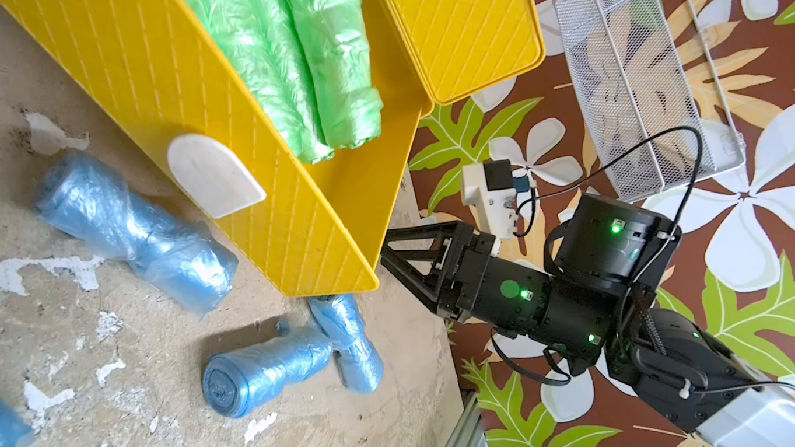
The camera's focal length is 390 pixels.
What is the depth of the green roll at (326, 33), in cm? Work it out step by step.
Real span ≈ 3.5 cm
Opposite edges: (300, 40), (364, 25)
Span in pixels = √((364 − 300)² + (40 − 25)²) = 66 px
Depth = focal length × real span ÷ span in pixels = 390 × 3.5 ÷ 66 = 20.7 cm
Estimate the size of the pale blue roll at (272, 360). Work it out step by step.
Real span ≈ 9.8 cm
Opposite edges: (206, 398), (321, 333)
Span in pixels = √((321 − 206)² + (398 − 333)²) = 132 px
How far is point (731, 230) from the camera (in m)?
0.526
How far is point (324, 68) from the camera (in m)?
0.213
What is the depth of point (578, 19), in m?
0.532
